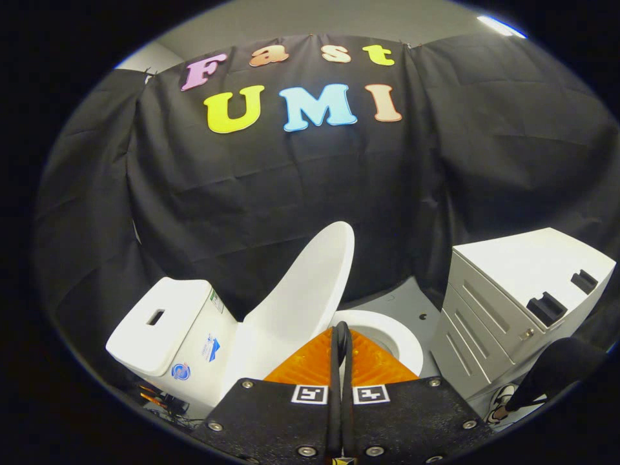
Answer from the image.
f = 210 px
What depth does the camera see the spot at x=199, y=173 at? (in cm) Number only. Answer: 94
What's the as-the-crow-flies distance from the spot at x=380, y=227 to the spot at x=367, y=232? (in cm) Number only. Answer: 8
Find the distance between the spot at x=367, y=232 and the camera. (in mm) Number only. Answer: 1094
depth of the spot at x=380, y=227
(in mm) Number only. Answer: 1101
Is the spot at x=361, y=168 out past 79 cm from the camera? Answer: yes
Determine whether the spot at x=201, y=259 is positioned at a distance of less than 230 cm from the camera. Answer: yes
